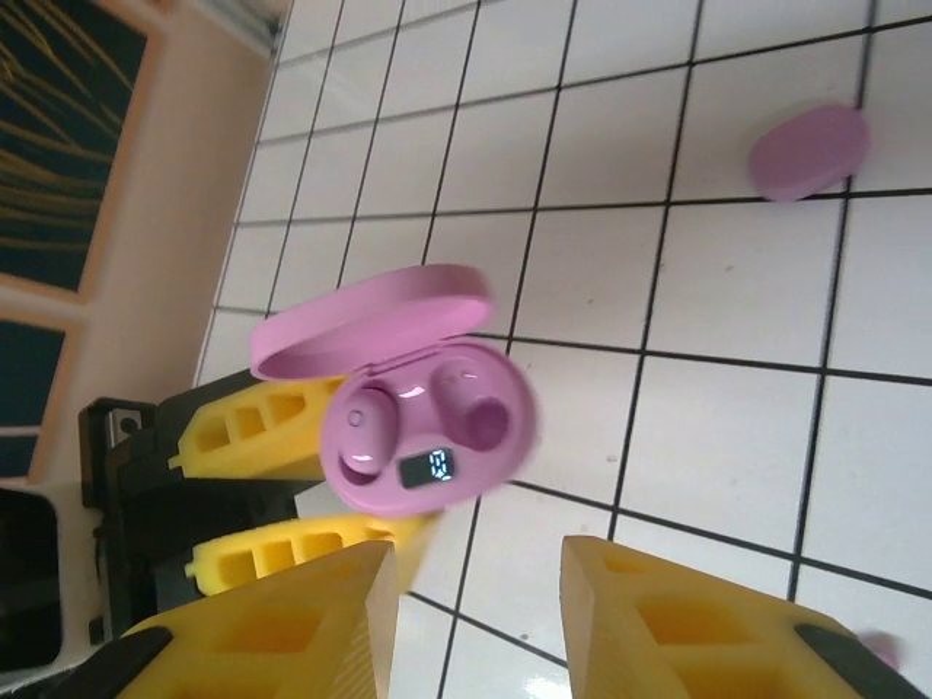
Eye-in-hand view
If the end effector should aim straight at the lilac charging case seen at (x=386, y=331), what in-plane move is needed?
Options: 0.9 inches to the right; 0.5 inches up | 0.9 inches to the left; 0.5 inches up
Answer: 0.9 inches to the left; 0.5 inches up
Are my fingertips within 3 inches of the earbud seen at (x=370, y=414)?
Options: Yes | No
Answer: Yes
fingertips to the lilac charging case seen at (x=386, y=331), forward component along the gripper's pointing direction only?
Options: 2.5 inches | 12.8 inches | 4.3 inches | 7.5 inches
Answer: 2.5 inches
